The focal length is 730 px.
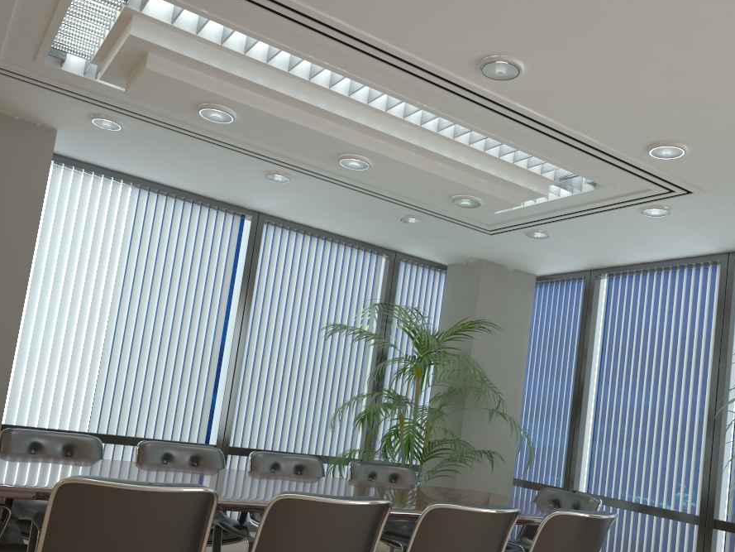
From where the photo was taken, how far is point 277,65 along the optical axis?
412 cm

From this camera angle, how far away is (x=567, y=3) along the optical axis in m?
3.15

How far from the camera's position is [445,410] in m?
7.71

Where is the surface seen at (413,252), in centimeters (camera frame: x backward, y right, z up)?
(-789, 50, 25)

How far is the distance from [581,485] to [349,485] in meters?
3.28

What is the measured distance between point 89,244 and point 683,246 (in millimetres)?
5136

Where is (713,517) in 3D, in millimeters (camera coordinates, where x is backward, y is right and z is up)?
(-5781, 2843, -1975)

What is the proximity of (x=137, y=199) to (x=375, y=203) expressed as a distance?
7.16ft

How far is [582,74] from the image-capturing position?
3.69 metres

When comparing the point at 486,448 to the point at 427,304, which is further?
the point at 427,304

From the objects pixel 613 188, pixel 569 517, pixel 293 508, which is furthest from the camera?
pixel 613 188

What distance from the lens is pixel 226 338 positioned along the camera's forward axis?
702 cm

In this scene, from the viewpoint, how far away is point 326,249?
764 centimetres

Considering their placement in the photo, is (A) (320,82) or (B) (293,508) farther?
(A) (320,82)

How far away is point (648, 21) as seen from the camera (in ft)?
10.4

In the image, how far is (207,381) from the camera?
6879 mm

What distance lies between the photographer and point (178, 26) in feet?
12.6

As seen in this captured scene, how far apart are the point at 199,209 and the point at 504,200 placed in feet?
10.2

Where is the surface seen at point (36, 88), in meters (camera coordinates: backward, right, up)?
(-4.87, -2.13, 1.20)

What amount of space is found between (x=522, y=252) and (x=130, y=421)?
4.04 meters

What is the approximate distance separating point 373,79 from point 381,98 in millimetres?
383

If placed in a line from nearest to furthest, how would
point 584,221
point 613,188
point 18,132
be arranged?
point 613,188 < point 18,132 < point 584,221

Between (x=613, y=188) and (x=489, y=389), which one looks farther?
(x=489, y=389)
